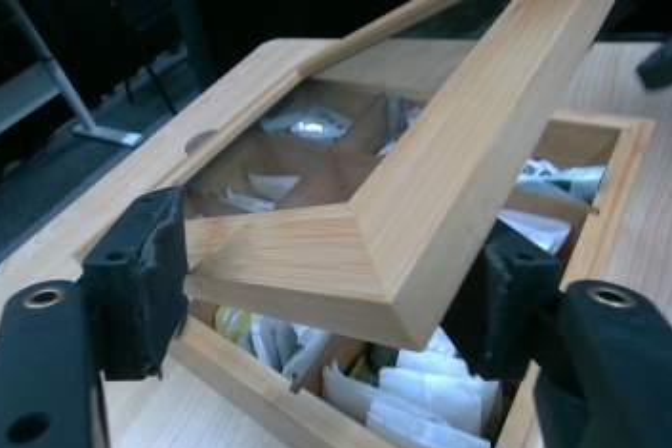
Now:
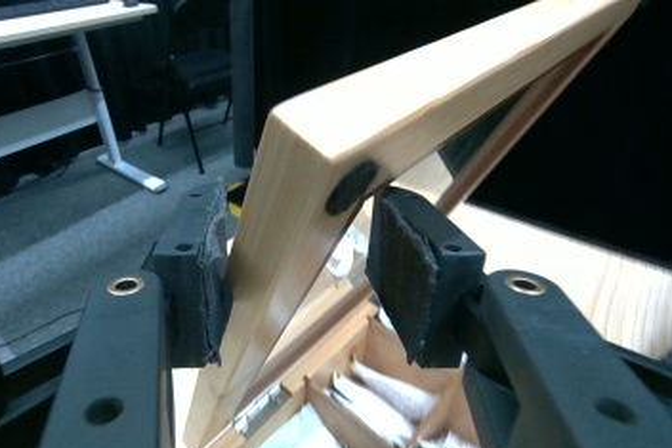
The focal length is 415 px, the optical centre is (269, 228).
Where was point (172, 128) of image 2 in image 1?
[139, 83]
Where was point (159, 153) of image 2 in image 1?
[132, 110]
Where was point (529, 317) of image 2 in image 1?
on the gripper
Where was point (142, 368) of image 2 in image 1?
on the gripper
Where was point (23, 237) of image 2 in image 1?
[22, 219]
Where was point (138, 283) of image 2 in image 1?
on the gripper
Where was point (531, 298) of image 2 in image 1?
on the gripper
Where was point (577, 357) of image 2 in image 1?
on the gripper
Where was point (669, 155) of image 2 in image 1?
out of view
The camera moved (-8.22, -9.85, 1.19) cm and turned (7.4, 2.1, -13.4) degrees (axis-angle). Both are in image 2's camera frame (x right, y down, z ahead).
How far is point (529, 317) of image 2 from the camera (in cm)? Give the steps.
In image 1: it moves with the camera, so can't triangulate
Estimated depth ~ 6.5 cm
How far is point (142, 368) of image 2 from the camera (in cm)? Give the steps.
In image 1: it moves with the camera, so can't triangulate
Estimated depth ~ 5.6 cm
